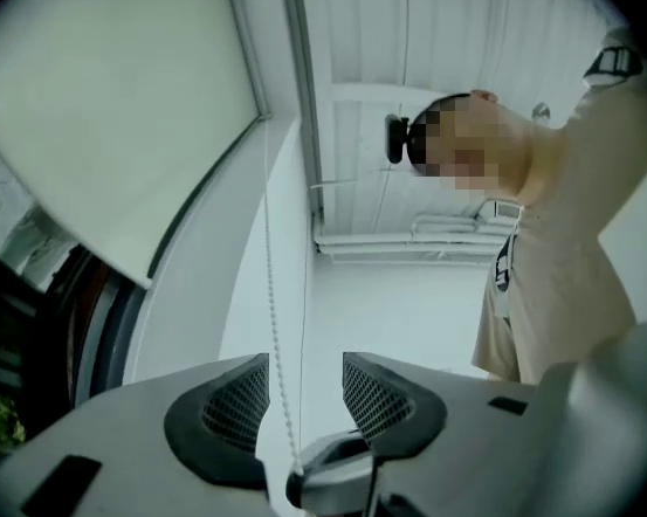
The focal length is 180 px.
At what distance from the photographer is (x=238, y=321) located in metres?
0.286

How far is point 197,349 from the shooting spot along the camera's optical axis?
22.0cm

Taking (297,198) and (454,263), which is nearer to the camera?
(297,198)

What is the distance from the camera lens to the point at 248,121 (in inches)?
29.14

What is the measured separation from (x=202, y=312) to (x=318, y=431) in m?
1.558

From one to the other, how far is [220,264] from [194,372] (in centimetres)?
28.3

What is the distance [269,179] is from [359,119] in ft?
3.651

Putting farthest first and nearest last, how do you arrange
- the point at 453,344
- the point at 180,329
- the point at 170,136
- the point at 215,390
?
the point at 453,344
the point at 170,136
the point at 180,329
the point at 215,390

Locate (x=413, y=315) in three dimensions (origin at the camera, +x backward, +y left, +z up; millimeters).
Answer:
(-1705, -945, -579)

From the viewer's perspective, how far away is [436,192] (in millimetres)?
1609

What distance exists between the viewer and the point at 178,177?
0.369m

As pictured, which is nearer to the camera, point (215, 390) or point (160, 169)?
point (215, 390)

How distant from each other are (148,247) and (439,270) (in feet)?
8.195

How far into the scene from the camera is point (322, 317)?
1679 mm

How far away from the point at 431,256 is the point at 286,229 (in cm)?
198.0

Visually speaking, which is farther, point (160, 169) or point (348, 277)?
point (348, 277)

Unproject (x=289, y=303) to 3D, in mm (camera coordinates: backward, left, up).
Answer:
(-702, 138, -186)

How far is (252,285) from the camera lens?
1.170 feet

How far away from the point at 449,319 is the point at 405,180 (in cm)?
150.8

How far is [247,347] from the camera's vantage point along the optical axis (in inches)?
12.29

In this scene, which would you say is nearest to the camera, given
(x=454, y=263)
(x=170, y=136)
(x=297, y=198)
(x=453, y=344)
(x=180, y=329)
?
(x=180, y=329)

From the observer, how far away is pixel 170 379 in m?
0.055

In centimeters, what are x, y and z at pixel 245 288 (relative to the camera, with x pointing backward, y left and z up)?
(-32.3, 15.3, -5.8)
